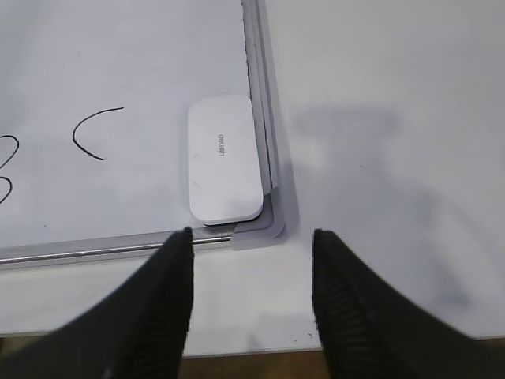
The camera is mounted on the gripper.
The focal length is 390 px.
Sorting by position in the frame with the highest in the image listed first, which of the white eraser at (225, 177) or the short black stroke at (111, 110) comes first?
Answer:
the short black stroke
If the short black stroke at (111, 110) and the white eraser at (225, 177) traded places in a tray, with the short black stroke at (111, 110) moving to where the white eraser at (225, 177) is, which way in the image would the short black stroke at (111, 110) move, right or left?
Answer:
right
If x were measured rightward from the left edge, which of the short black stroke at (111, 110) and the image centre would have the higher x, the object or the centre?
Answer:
the centre
